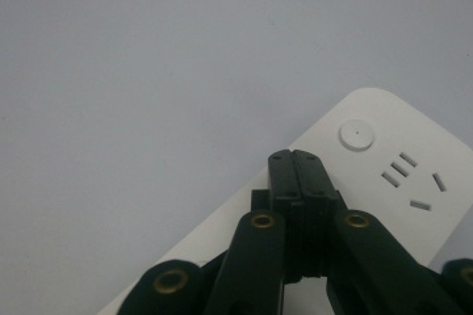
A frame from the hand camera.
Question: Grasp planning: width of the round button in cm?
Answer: 1.5 cm

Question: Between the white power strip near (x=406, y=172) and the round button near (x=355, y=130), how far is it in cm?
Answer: 2.6 cm

